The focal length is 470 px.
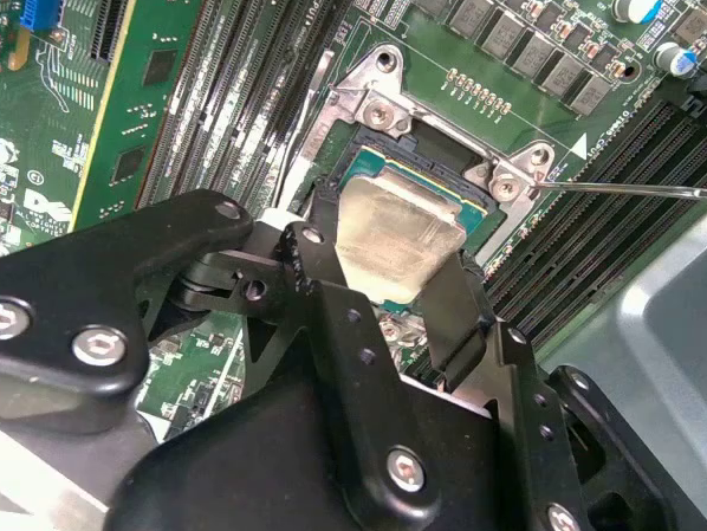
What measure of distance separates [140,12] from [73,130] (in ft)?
0.208

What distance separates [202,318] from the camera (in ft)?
0.326

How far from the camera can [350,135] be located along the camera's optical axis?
14.3 centimetres

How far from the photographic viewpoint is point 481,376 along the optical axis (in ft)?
0.358

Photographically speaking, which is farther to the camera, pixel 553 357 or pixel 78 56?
pixel 553 357

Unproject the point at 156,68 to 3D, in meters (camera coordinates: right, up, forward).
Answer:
(-0.049, 0.049, 0.117)

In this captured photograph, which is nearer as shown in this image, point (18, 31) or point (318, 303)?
point (318, 303)

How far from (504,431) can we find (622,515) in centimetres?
3.0

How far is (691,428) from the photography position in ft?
0.440

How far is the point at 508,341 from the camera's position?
116 mm

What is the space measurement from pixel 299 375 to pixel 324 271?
0.097ft

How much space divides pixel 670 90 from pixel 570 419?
9.7cm

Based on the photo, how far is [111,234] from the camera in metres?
0.081

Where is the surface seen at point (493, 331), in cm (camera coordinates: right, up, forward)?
(3.6, -1.7, 12.1)

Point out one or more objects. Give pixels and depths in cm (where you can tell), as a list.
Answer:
- thin wire locking lever [644,192]
- cpu [390,238]: 14.7 cm

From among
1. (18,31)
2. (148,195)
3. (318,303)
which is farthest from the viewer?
(148,195)

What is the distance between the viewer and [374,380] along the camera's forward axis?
0.244 ft

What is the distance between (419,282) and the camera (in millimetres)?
159
